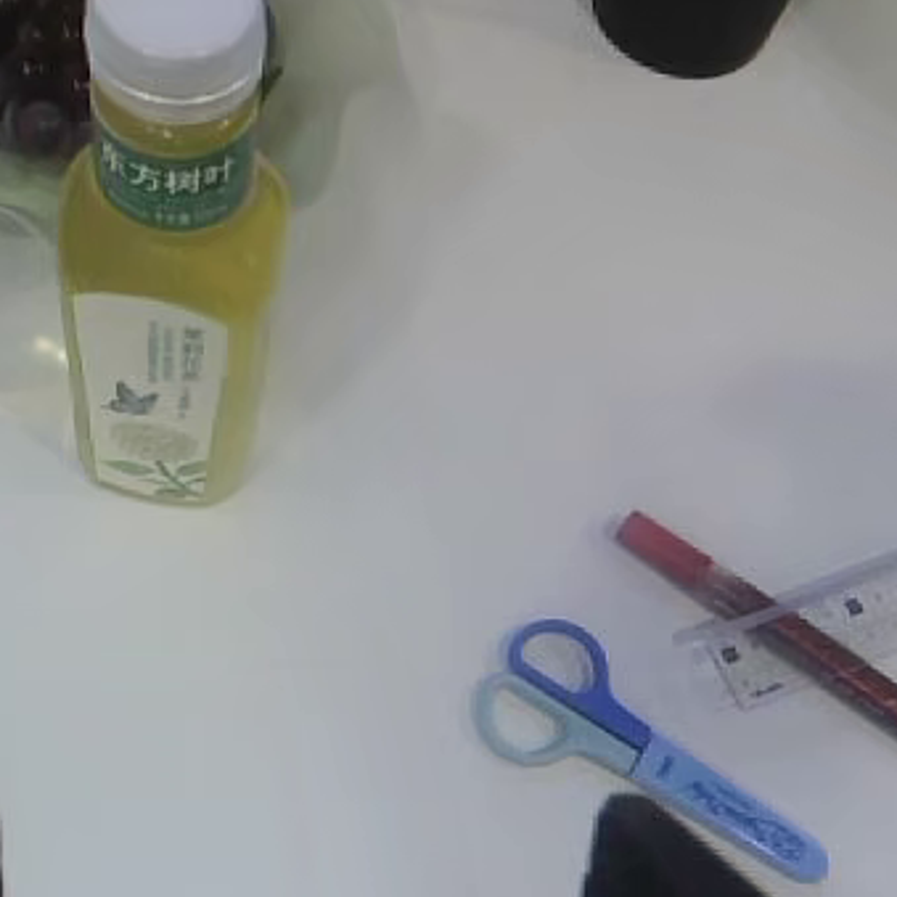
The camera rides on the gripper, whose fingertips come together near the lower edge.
<question>Can you see if the bottle at (173,218) is left of the fingertips?</question>
<answer>Yes</answer>
<question>How far should the fingers shift up or down, in the wrist frame, to be in line with the bottle at (173,218)?</question>
<answer>0.032 m up</answer>
<question>Suppose you drive the end effector forward by 0.1 m. Would you still come up short of the bottle at (173,218)?</question>
<answer>Yes</answer>
